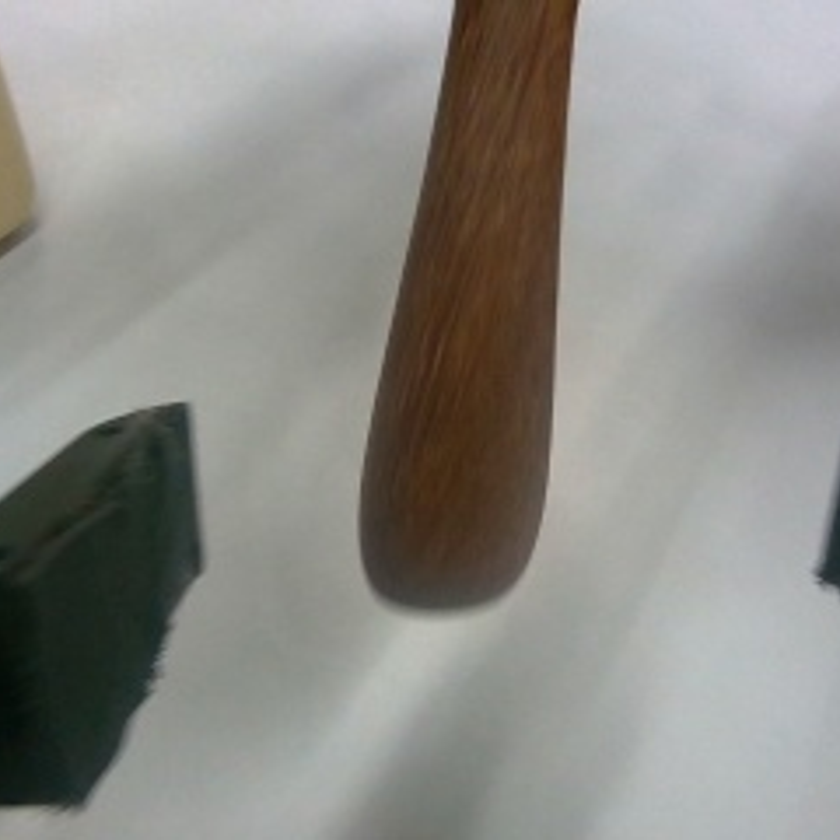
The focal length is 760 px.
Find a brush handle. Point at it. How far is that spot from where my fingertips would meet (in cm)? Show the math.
Where the fingertips would meet: pixel (513, 464), depth ≈ 11.2 cm
Brush handle: pixel (463, 411), depth ≈ 9.0 cm
Ahead = object depth - fingertip depth = 9.0 - 11.2 = -2.2 cm
Right of the fingertips ≈ -0.8 cm
Down from the fingertips ≈ -0.8 cm
Straight-line distance = √(ahead² + right² + down²) = √((-2.2)² + (-0.8)² + (-0.8)²) = 2.5 cm
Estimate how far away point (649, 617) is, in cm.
18.2
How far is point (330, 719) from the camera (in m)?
0.158
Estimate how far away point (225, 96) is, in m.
0.282
